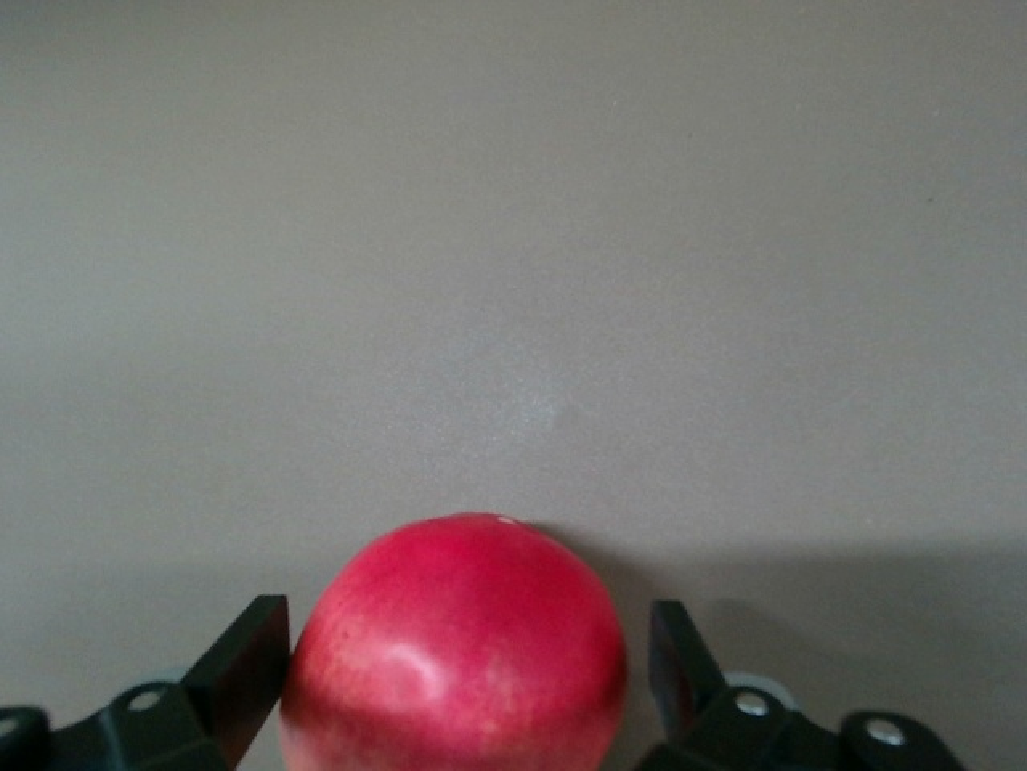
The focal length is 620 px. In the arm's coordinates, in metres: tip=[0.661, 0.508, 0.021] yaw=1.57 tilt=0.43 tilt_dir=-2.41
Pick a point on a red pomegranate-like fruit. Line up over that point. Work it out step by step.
Red pomegranate-like fruit: at (456, 641)
Spot straight below the gripper: (476, 614)
Error right in the image ≈ 0.012 m (as if seen from straight overhead; perspective puts the point's pixel left of the landing spot)
Error up in the image ≈ 0.002 m
Image right, in the arm's axes = (cos(yaw), sin(yaw)) = (cos(1.57), sin(1.57)) = (0.001, 1.000)
Image up, in the arm's axes = (-sin(yaw), cos(yaw)) = (-1.000, 0.001)
Move = error right · image right + error up · image up = 0.012 · (0.001, 1.000) + 0.002 · (-1.000, 0.001) = (-0.002, 0.012) m
Goal = tip + move = (0.661, 0.508) + (-0.002, 0.012) = (0.659, 0.520) m
Distance to move = √((-0.002)² + 0.012²) = 0.012 m
Already lined up (within 0.02 m)? 0.012 < 0.02, so yes
